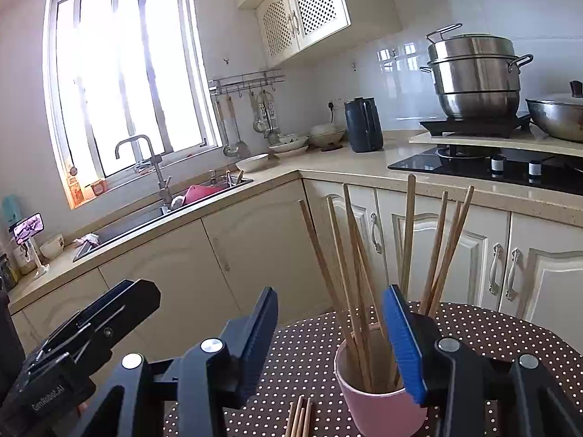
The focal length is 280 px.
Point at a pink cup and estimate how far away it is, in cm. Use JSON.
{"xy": [390, 417], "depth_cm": 18.6}
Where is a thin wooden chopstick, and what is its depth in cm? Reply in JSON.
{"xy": [433, 260], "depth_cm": 20.6}
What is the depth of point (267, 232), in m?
1.063
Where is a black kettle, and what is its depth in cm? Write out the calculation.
Pixel: (363, 117)
Edge pixels: (347, 128), (379, 121)
Size in pixels = sqrt((379 - 347)**2 + (128 - 121)**2) = 33 px
Actual size ~ 13.8 cm
Distance = focal length * actual size / size in pixels = 280 * 13.8 / 33 = 117.1 cm
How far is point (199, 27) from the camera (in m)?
1.165
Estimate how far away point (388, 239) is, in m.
0.853
